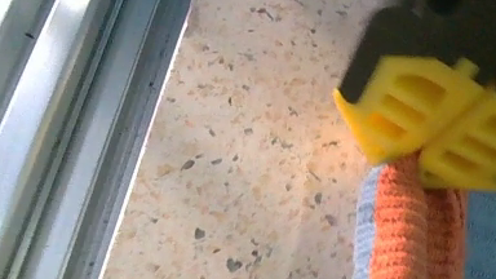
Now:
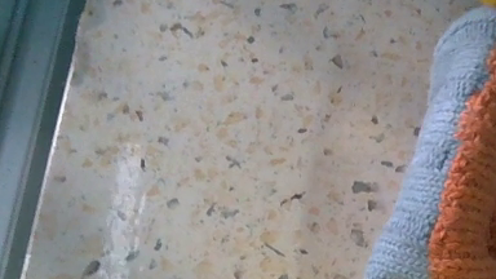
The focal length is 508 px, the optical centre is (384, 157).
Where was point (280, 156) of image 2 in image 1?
[325, 114]
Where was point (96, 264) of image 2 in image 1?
[191, 162]
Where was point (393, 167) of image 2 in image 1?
hidden
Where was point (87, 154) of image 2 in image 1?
[191, 86]
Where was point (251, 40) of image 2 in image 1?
[313, 31]
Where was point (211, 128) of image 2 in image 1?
[280, 85]
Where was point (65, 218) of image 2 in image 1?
[172, 127]
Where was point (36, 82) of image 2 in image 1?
[158, 28]
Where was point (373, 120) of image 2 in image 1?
hidden
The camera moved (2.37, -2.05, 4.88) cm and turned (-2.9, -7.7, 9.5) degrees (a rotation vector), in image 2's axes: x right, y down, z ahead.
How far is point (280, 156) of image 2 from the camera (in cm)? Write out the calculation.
Match in image 1: (325, 114)
Lens distortion: small
Without the rotation = (325, 114) rotated by (2.9, 7.7, -9.5) degrees = (385, 93)
Shift in x = 385 − 280 = 105 px
Pixels from centre = 385 − 384 = 1 px
Depth = (focal length × move right − pixels from centre × move ahead) / shift = (508 × 2.37 − 1 × 4.88) / 105 = (1203.96 − 4.88) / 105 = 1199.08 / 105 = 11.4 cm
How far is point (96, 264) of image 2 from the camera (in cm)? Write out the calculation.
Match in image 1: (191, 162)
Lens distortion: small
Without the rotation = (191, 162) rotated by (2.9, 7.7, -9.5) degrees = (267, 162)
Shift in x = 267 − 96 = 171 px
Pixels from centre = 267 − 384 = -117 px
Depth = (focal length × move right − pixels from centre × move ahead) / shift = (508 × 2.37 − (-117) × 4.88) / 171 = (1203.96 − (-570.96)) / 171 = 1774.92 / 171 = 10.4 cm
